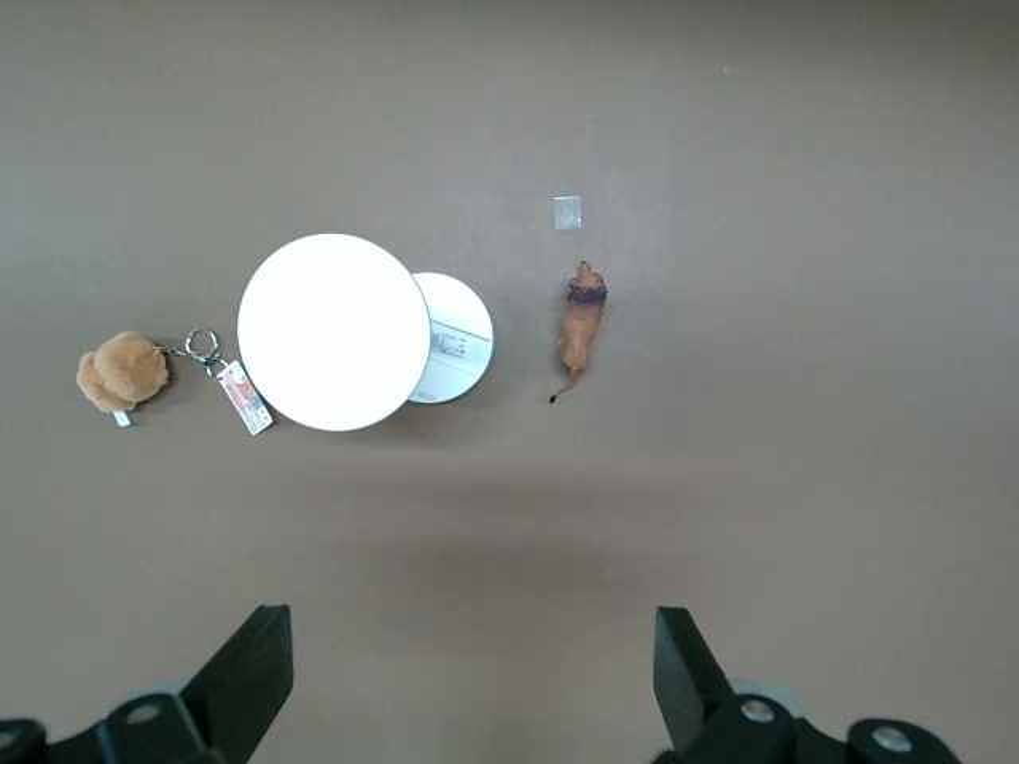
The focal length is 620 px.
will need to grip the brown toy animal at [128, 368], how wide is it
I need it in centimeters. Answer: A gripper closing on the brown toy animal at [128, 368] needs an opening of about 7.7 cm.
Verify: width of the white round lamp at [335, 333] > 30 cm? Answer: no
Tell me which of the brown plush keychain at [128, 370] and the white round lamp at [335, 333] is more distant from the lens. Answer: Of the brown plush keychain at [128, 370] and the white round lamp at [335, 333], the one farther from the camera is the brown plush keychain.
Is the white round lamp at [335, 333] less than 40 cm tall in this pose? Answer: yes
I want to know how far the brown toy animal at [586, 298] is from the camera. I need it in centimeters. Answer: From the viewpoint of this photo, the brown toy animal at [586, 298] is 52.2 cm away.
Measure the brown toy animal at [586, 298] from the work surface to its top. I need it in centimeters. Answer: In this pose, the height of the brown toy animal at [586, 298] is 6.3 cm.
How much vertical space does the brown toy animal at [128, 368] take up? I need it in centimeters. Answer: As it sits, the brown toy animal at [128, 368] is 4.4 cm tall.
